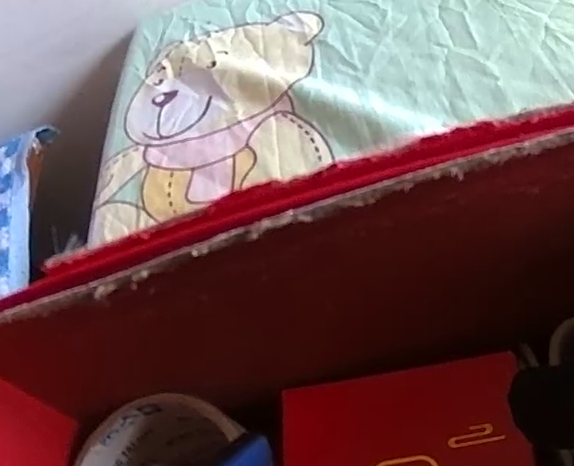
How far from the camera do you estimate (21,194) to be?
0.457 m

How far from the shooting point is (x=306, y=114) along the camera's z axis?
1.169 feet

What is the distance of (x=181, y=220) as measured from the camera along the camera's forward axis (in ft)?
0.476

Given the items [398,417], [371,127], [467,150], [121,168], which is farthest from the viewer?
[121,168]

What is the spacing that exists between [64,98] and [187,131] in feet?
0.879

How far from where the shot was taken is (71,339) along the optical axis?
0.167 m

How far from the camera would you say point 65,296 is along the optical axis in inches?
5.87

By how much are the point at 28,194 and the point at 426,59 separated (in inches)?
12.83

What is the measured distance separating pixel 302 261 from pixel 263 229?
1.7cm

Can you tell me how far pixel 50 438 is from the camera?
0.652 ft

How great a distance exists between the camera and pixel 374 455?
17.8cm

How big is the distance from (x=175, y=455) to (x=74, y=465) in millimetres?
45

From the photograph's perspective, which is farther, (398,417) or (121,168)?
(121,168)

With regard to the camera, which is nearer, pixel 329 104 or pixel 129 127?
pixel 329 104

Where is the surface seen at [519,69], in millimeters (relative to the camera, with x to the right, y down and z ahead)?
(132, -100, 325)

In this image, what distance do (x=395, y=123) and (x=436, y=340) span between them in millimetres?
166

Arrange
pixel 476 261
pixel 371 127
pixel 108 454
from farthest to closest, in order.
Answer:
pixel 371 127
pixel 108 454
pixel 476 261

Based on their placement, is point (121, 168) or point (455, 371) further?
point (121, 168)

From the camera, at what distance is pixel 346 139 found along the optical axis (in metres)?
0.333

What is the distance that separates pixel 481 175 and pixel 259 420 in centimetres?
13.1

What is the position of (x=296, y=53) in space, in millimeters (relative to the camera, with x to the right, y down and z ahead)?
(3, -125, 404)

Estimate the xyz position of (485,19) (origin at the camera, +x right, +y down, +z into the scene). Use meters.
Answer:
(0.124, -0.145, 0.363)

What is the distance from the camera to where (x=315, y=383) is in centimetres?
20.1
